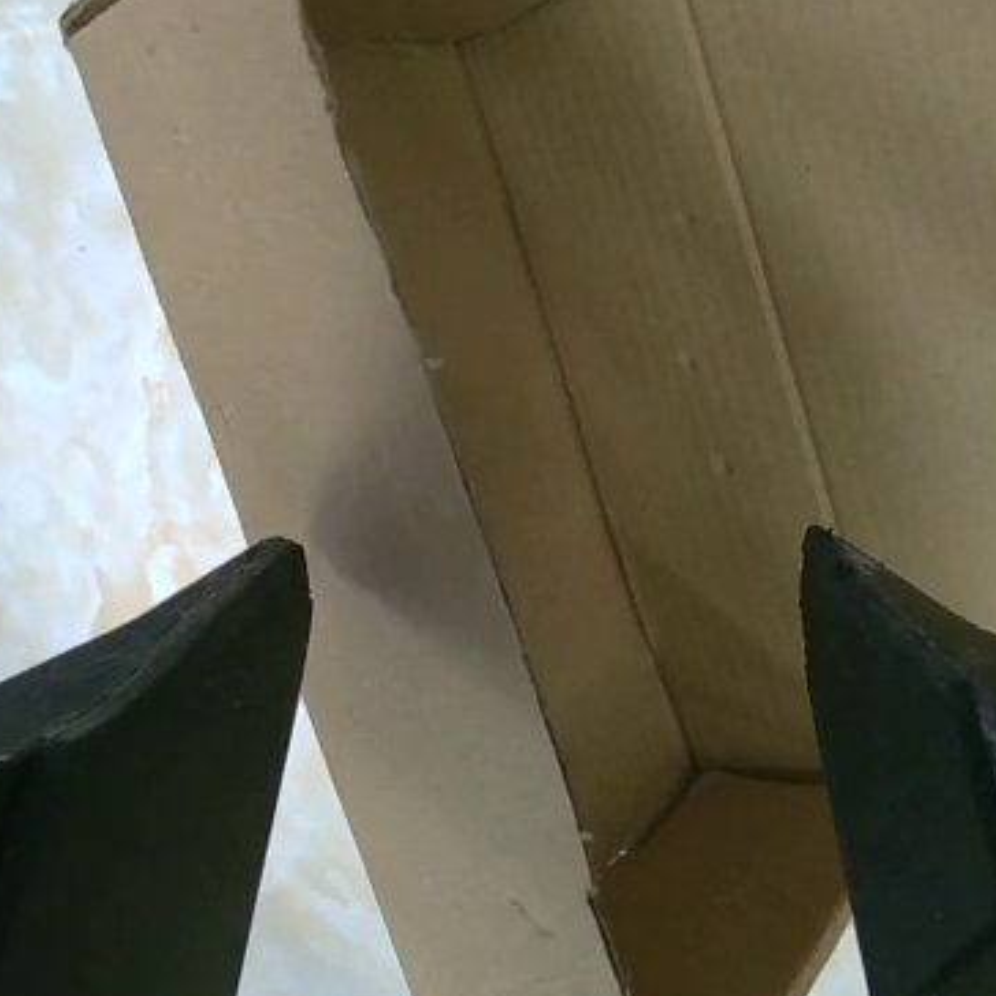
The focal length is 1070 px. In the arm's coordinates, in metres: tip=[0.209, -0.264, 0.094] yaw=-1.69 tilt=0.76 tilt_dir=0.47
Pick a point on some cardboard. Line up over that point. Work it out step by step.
Cardboard: pixel (926, 198)
Where the gripper would land: (548, 563)
Gap right in the image ≈ 0.034 m
Gap up in the image ≈ 0.046 m
Image right, in the arm's axes = (cos(yaw), sin(yaw)) = (cos(-1.69), sin(-1.69)) = (-0.119, -0.993)
Image up, in the arm's axes = (-sin(yaw), cos(yaw)) = (0.993, -0.119)
Move = gap right × image right + gap up × image up = 0.034 × (-0.119, -0.993) + 0.046 × (0.993, -0.119) = (0.042, -0.039) m
Target = tip + move = (0.209, -0.264) + (0.042, -0.039) = (0.251, -0.303) m
Distance to move = √(0.042² + (-0.039)²) = 0.057 m
Already lined up (within 0.02 m)? 0.057 ≥ 0.02, so no
